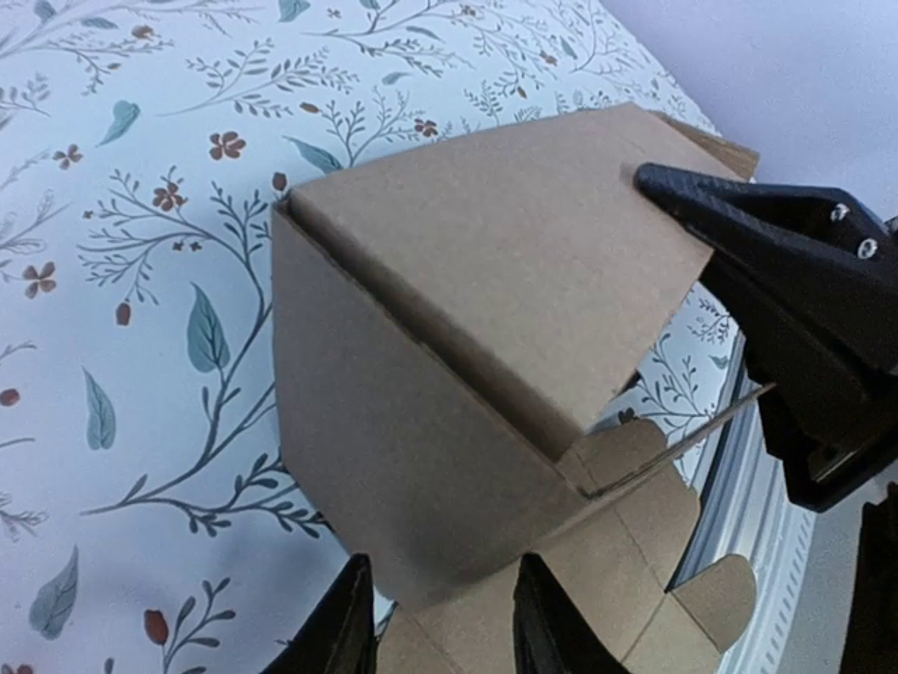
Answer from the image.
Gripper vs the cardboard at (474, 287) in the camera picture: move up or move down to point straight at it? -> In the picture, up.
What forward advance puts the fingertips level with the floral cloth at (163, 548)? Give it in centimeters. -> It's 1.7 centimeters.
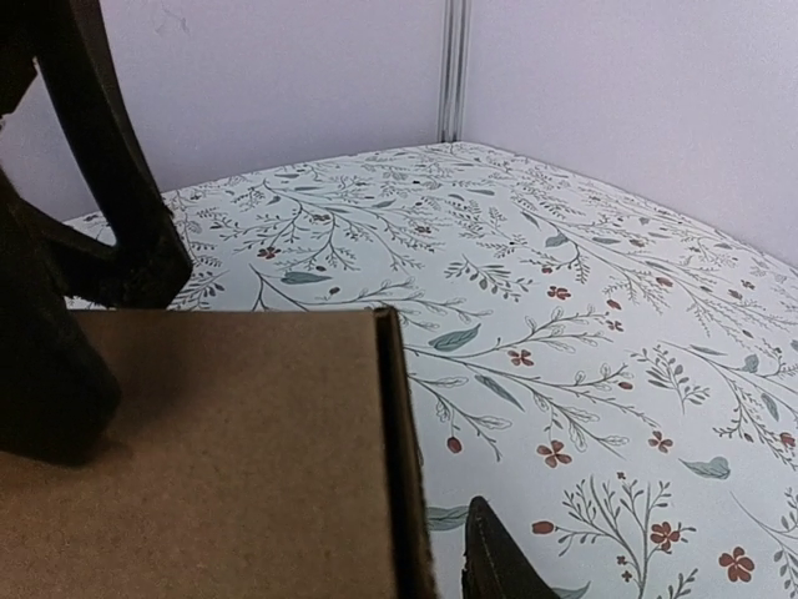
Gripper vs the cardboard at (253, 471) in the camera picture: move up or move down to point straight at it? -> In the picture, up.
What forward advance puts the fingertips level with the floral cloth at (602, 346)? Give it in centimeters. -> It's 12.7 centimeters.
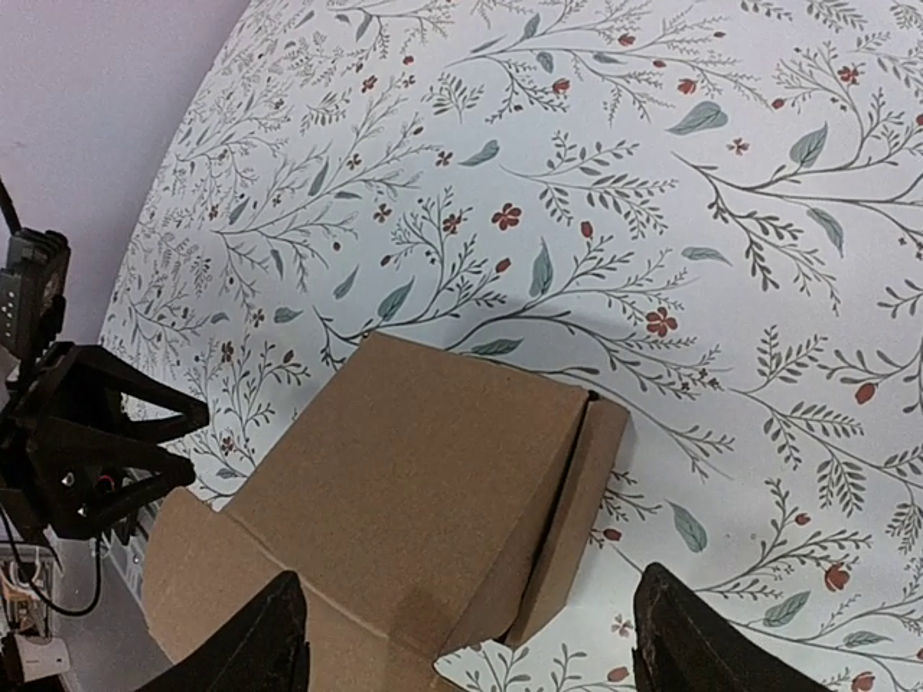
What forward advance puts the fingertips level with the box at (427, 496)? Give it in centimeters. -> It's 5.5 centimeters.
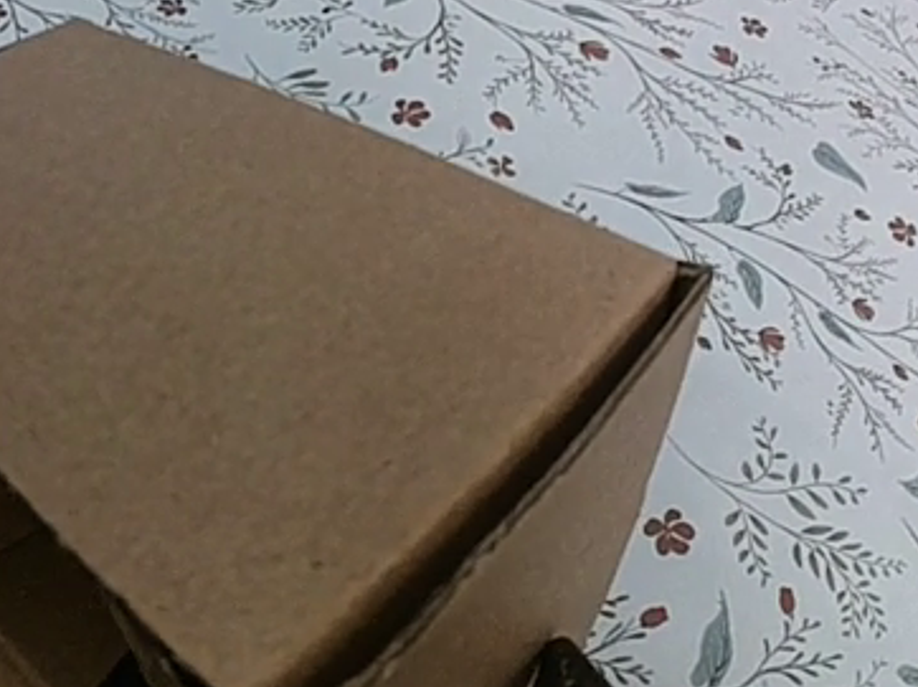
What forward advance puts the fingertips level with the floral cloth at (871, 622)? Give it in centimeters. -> It's 9.5 centimeters.
